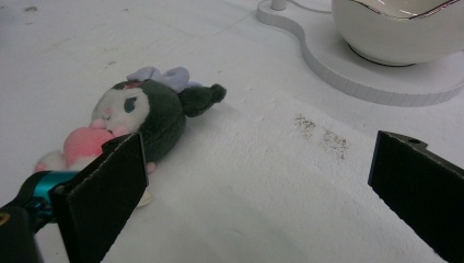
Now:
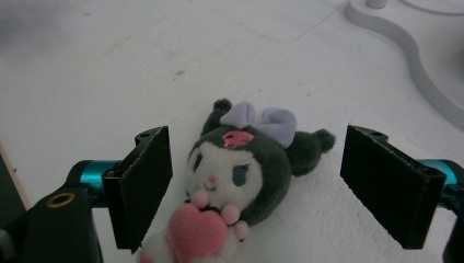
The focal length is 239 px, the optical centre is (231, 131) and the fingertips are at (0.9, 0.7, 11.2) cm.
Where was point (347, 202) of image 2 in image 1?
[241, 142]
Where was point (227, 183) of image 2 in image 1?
[120, 111]
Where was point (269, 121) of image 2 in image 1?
[166, 75]
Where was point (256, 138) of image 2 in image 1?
[150, 82]
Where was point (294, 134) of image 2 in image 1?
[187, 83]
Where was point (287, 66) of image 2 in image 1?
[204, 53]
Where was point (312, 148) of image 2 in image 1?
[202, 94]
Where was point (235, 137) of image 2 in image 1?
[134, 84]
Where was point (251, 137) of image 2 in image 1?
[146, 83]
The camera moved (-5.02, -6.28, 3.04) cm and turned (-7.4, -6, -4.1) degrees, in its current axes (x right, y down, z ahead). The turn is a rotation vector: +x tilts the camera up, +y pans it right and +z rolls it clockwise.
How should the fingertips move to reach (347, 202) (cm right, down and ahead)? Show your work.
Same point in image 1: (241, 142)
Lens distortion: small
With the camera's turn undone = (241, 142) rotated by (7.4, 6, 4.1) degrees = (267, 113)
Parallax in y = 113 - 202 = -89 px
Pixels from centre = 113 - 131 = -18 px
Depth = (focal length * move down - pixels from centre * move ahead) / parallax = (239 * (-6.28) - (-18) * 3.04) / (-89) = (-1500.92 - (-54.72)) / (-89) = -1446.2 / (-89) = 16.2 cm
Right of the camera = (x - centre x) * depth / focal length = (347 - 231) * 16.2 / 239 = 7.9 cm
Down from the camera = (y - centre y) * depth / focal length = (202 - 131) * 16.2 / 239 = 4.8 cm
From the fingertips = (right, down, depth) - fingertips = (7.9, 4.8, 16.2) - (0.9, 0.7, 11.2) = (7.0, 4.1, 5.0) cm
Between the fingers? no
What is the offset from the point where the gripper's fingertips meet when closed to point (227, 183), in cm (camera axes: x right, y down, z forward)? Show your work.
Same point in image 1: (120, 111)
Lens distortion: small
With the camera's turn undone = (120, 111) rotated by (7.4, 6, 4.1) degrees = (150, 74)
Parallax in y = 74 - 183 = -109 px
Pixels from centre = 74 - 131 = -57 px
Depth = (focal length * move down - pixels from centre * move ahead) / parallax = (239 * (-6.28) - (-57) * 3.04) / (-109) = (-1500.92 - (-173.28)) / (-109) = -1327.64 / (-109) = 12.2 cm
Right of the camera = (x - centre x) * depth / focal length = (227 - 231) * 12.2 / 239 = -0.2 cm
Down from the camera = (y - centre y) * depth / focal length = (183 - 131) * 12.2 / 239 = 2.7 cm
From the fingertips = (right, down, depth) - fingertips = (-0.2, 2.7, 12.2) - (0.9, 0.7, 11.2) = (-1.1, 2.0, 1.0) cm
Between the fingers? no
